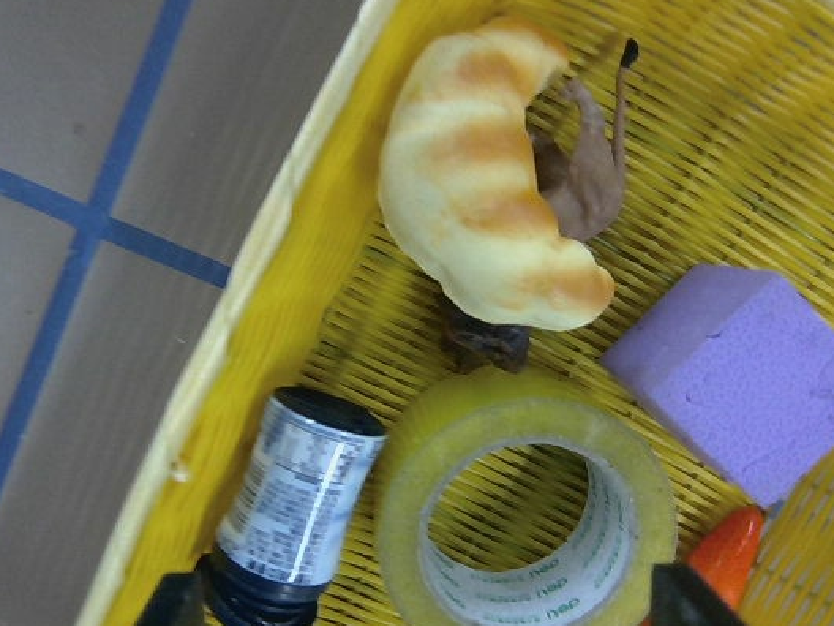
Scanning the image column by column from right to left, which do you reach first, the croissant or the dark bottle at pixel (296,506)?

the croissant

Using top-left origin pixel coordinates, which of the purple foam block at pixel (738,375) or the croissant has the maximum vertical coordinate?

the purple foam block

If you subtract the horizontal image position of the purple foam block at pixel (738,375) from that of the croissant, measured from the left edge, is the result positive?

no

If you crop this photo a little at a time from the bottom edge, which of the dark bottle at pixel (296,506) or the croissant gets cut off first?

the dark bottle

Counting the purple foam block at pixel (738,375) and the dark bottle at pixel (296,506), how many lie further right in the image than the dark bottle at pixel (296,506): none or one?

one

